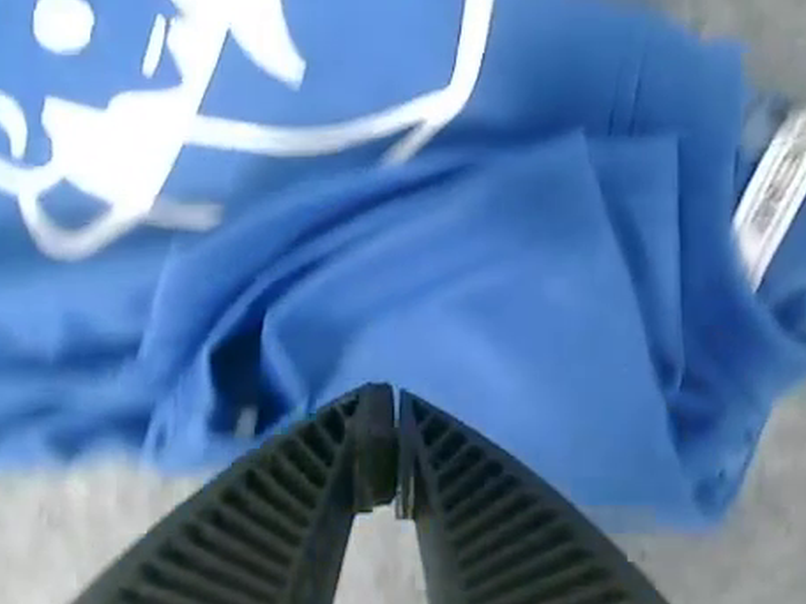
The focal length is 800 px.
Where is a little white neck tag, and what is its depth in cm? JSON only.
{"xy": [783, 181], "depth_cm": 17.3}
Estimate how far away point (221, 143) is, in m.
0.175
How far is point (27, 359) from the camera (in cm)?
18.9
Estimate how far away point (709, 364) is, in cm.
18.6
